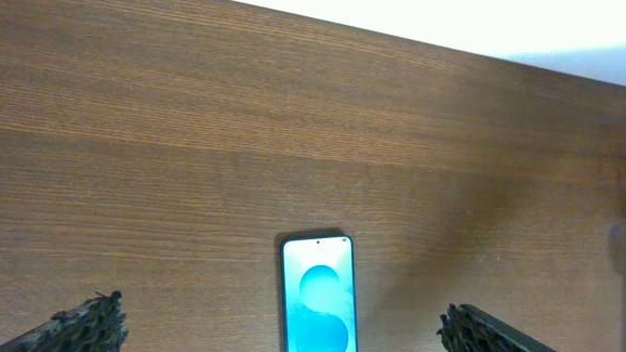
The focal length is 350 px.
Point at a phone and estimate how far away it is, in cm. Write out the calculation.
Location: (317, 258)
Opposite edges: (286, 314), (355, 311)
Size in the image = √((355 - 286)² + (314 - 311)²) = 69 px
Actual size ≈ 7.2 cm
Depth = focal length × actual size / size in the image = 350 × 7.2 / 69 = 36.5 cm
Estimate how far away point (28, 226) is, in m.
0.29
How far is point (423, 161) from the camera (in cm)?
40.4
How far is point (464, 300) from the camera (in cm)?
41.2
